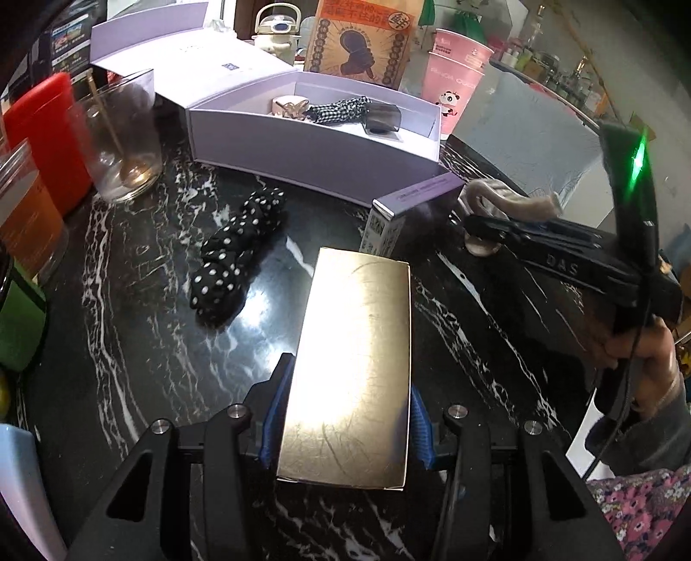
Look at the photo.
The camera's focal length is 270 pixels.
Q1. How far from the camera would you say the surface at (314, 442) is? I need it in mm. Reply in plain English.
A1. In this image, the depth of the surface at (314, 442) is roughly 75 mm.

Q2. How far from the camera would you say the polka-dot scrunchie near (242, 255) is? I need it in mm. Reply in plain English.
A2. In this image, the depth of the polka-dot scrunchie near (242, 255) is roughly 143 mm.

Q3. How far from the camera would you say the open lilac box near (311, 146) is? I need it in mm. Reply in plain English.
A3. In this image, the depth of the open lilac box near (311, 146) is roughly 178 mm.

